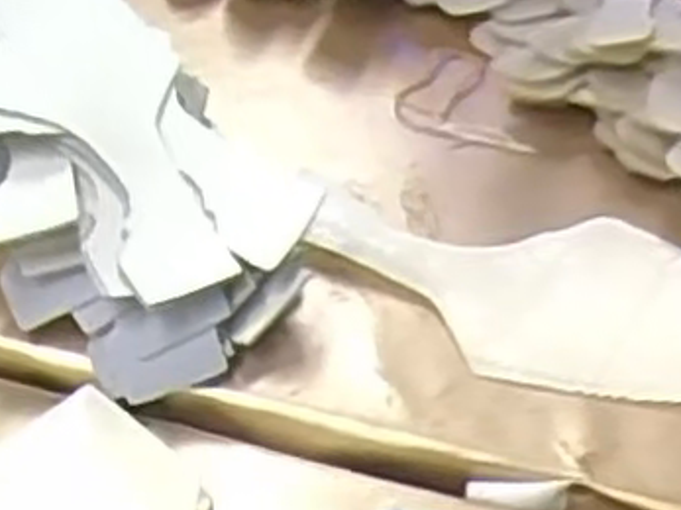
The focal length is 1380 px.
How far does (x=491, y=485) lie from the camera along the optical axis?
44.1 centimetres

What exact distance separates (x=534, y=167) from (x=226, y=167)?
13.3cm

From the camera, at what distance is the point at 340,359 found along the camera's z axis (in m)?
0.473

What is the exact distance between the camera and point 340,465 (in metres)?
0.451

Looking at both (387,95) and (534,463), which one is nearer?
(534,463)

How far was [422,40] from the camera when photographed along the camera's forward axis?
0.614 m

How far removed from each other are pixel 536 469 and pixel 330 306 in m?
0.097

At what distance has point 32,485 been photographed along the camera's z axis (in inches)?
16.73

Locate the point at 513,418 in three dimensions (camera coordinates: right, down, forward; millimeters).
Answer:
(56, 54, 453)

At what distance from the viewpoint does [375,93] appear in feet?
1.914

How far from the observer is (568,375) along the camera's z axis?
463 millimetres

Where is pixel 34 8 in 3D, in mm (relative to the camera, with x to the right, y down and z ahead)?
(-112, -90, 505)

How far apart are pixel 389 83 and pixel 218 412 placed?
19.2 cm

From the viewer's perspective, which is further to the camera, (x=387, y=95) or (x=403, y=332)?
(x=387, y=95)

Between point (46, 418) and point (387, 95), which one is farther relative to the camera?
point (387, 95)

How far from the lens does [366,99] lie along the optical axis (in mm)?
580

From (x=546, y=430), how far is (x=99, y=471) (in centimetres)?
14.5

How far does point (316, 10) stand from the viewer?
2.051 ft

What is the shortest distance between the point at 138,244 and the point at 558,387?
14.7cm

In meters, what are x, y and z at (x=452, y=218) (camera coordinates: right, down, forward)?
(0.042, -0.014, 0.526)

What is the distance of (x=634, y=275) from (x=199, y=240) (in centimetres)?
15.6
